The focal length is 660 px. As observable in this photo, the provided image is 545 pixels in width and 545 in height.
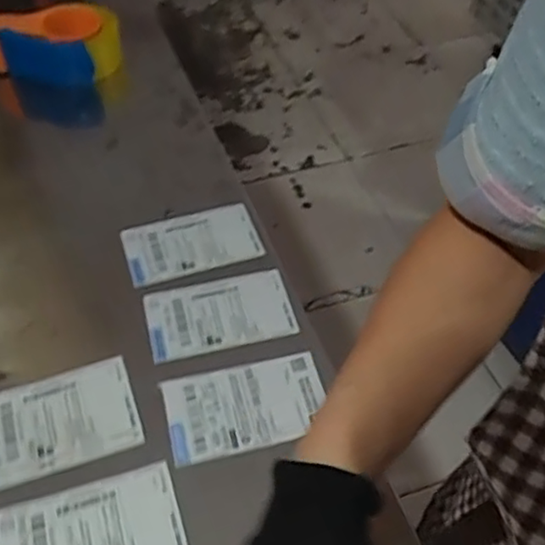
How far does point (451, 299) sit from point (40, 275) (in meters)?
0.703

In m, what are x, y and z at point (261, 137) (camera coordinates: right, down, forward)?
(-0.033, -0.399, 1.983)

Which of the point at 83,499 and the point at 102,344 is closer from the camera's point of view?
the point at 83,499

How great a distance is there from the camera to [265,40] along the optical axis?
2.163 m

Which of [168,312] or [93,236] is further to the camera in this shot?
[93,236]

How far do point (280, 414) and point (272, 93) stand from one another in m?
1.688

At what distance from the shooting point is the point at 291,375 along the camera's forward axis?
56.6 centimetres

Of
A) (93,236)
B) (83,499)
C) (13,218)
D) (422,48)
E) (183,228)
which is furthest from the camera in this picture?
(422,48)

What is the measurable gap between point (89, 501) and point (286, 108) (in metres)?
1.708

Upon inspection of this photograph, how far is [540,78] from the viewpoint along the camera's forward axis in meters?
0.296

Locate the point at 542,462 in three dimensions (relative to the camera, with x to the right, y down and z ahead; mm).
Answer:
(105, 74, 260)

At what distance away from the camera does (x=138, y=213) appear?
919 mm

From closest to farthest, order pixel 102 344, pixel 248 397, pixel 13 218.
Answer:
pixel 248 397 < pixel 13 218 < pixel 102 344

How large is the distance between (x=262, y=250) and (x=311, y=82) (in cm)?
157.2

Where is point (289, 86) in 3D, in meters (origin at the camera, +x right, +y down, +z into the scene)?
(0.052, -0.579, 2.095)

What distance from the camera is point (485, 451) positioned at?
0.275m

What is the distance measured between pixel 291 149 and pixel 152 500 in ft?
5.086

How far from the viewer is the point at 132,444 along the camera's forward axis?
0.523 metres

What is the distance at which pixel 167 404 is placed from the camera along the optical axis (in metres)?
0.546

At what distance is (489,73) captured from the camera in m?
0.357

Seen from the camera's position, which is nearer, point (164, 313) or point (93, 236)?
point (164, 313)

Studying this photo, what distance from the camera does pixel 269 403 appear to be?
54.7 centimetres

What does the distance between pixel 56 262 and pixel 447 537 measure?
2.142 feet
